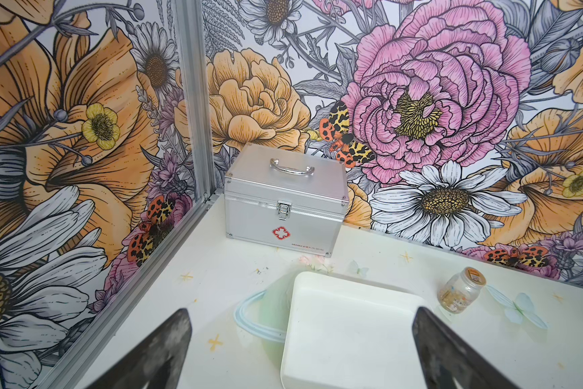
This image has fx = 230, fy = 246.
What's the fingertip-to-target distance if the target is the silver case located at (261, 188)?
The straight-line distance between the gripper tips and the silver case located at (261, 188) is 368 mm.
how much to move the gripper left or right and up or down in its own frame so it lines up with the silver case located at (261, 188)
The sideways and vertical offset from the gripper's axis to the silver case located at (261, 188) is 87 mm to the left and 105 mm down.
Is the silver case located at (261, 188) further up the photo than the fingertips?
Yes.
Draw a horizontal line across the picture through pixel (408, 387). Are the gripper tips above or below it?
The gripper tips appear above pixel (408, 387) in the picture.
